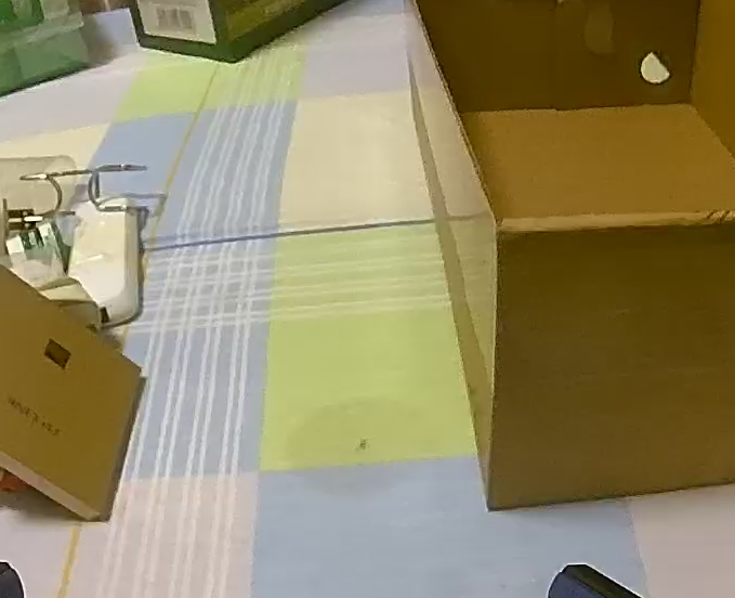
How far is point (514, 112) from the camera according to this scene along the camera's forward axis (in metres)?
0.552

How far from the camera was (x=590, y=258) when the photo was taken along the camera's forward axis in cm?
23.1

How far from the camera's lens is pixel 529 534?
0.296 meters

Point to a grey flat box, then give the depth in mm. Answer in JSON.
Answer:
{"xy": [39, 401], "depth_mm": 318}

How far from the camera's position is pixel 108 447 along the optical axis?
0.335 meters

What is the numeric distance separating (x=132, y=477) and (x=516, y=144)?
32.6cm

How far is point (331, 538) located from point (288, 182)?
268mm

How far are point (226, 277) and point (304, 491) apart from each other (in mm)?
157

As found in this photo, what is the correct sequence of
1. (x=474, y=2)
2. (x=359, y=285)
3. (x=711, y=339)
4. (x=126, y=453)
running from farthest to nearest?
(x=474, y=2) > (x=359, y=285) > (x=126, y=453) > (x=711, y=339)

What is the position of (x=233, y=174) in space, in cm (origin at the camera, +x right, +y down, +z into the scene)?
(-8.6, -8.1, 52.1)

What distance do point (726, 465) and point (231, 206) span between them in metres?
0.324

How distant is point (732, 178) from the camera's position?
48.2 cm

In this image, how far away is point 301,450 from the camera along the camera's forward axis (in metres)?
0.339

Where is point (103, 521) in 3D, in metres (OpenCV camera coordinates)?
(-0.108, 0.091, 0.313)

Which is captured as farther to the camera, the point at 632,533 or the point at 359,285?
the point at 359,285

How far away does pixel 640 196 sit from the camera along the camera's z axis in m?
0.469

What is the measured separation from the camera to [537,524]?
0.982ft

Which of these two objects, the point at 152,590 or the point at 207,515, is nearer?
the point at 152,590
